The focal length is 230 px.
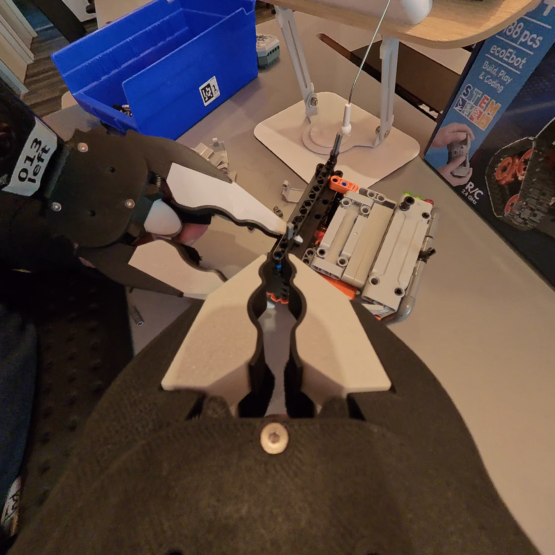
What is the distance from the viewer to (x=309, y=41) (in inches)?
20.36

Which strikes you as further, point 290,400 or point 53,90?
point 53,90

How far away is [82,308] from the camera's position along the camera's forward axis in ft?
0.849

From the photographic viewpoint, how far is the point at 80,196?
145mm

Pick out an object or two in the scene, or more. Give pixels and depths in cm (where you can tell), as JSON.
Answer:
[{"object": "blue bin", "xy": [162, 66], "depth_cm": 32.9}, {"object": "thin wire", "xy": [364, 57]}, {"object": "small grey pin", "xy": [290, 232], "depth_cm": 15.4}, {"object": "orange gear", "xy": [278, 299], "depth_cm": 18.3}, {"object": "white stand", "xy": [333, 129]}, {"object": "black perforated beam", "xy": [309, 207], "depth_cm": 16.9}]

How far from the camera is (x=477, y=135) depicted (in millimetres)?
247

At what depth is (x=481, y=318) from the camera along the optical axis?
0.740 feet

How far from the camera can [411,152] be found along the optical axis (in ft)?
1.079

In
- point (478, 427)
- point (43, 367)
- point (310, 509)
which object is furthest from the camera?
point (43, 367)

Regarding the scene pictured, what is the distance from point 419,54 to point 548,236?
1.463ft

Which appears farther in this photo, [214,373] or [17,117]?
[17,117]

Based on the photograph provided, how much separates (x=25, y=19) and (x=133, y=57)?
220.32 inches

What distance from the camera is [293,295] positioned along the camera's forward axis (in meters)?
0.105

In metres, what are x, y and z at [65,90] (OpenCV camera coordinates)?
(-2.461, -2.173, 2.699)

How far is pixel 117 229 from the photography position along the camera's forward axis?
0.148 m

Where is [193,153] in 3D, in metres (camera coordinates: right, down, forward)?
(-0.056, -0.083, 0.156)

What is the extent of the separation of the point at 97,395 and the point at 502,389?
1.180ft

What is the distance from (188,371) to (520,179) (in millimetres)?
325
